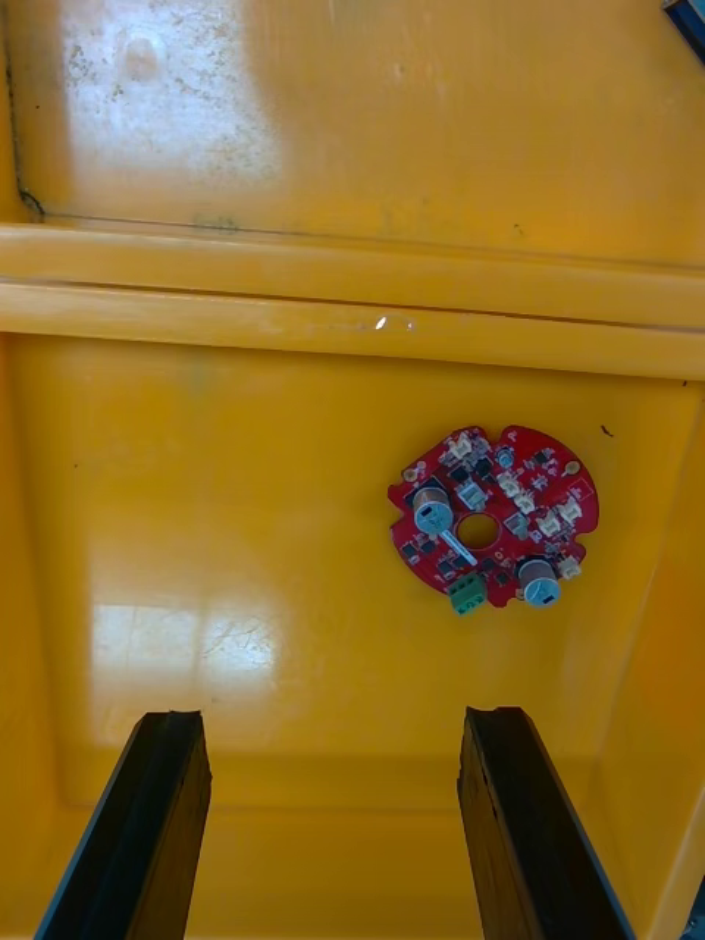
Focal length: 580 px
Would the circuit board at [535, 494] go between two walls 20 cm apart?
1) No
2) Yes
-> 2
which one is more distant the yellow bin at [223, 298] or the circuit board at [535, 494]
1) the yellow bin
2) the circuit board
-> 2
